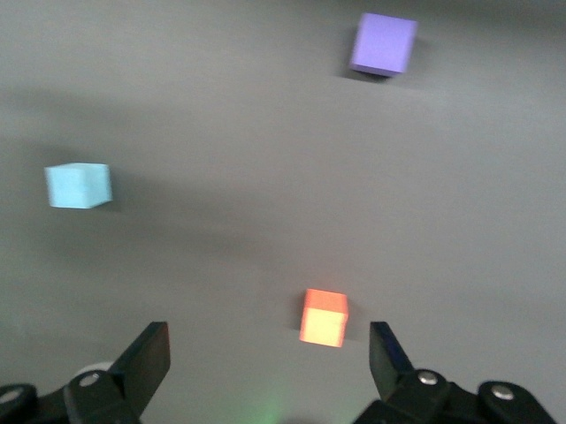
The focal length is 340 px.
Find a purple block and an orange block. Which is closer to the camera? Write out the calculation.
Purple block: pixel (383, 41), depth ≈ 42.0 cm
Orange block: pixel (324, 316), depth ≈ 53.1 cm
Comparison: 42.0 < 53.1
Closer: purple block
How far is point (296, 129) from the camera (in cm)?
51.5
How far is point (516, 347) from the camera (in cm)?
57.2
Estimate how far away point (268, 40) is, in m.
0.49
